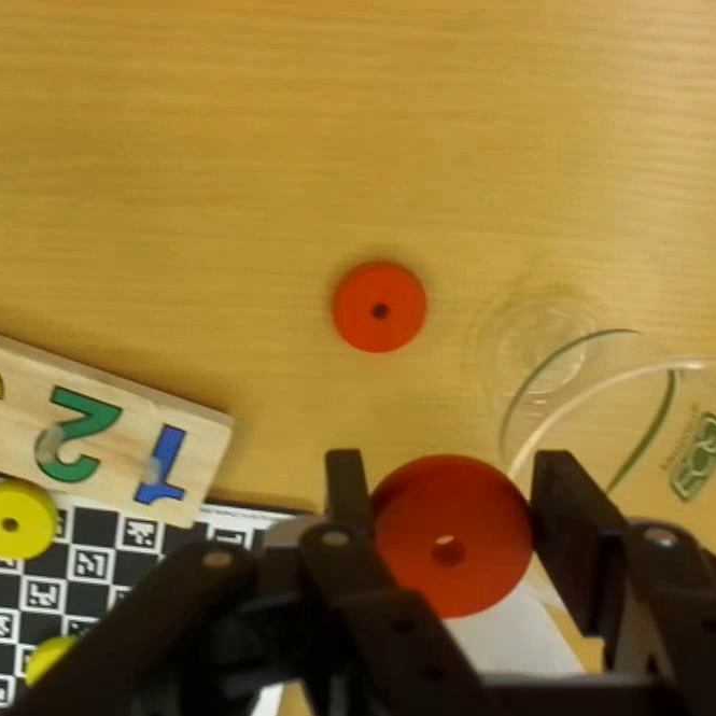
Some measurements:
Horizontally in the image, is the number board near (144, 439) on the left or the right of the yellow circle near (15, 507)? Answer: Right.
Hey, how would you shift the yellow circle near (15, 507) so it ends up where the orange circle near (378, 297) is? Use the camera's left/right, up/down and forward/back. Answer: Right 15.0 centimeters, then up 8.5 centimeters, then back 2.7 centimeters.
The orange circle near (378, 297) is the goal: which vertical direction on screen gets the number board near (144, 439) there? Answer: Up.
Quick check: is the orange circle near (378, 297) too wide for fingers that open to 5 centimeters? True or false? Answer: False.
